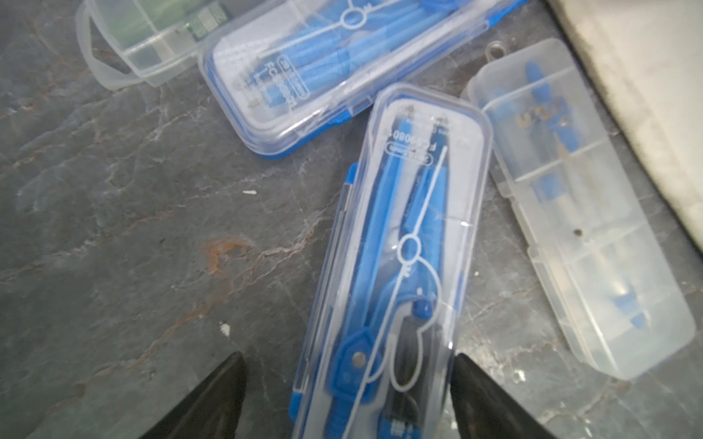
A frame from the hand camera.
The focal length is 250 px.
(1) camera to pixel <108, 182> distance pls
Solution: 4.0 in
(2) Pixel <112, 291> is how far from the camera?
Solution: 3.8 in
(3) How far from the camera would you say the compass case at <398, 247> is?
Solution: 3.5 in
(4) Please report the distance between the lens and the frosted case at <579, 212>.
Solution: 3.8 in
(5) Please estimate how far pixel <213, 28> lies from the frosted case at <579, 212>.
Solution: 6.2 in
(6) Is pixel <358, 408> nearer to the camera than pixel <503, 219>, or the other way round?
Solution: pixel <358, 408>
(7) Say the depth of pixel <213, 28>.
Solution: 3.7 in
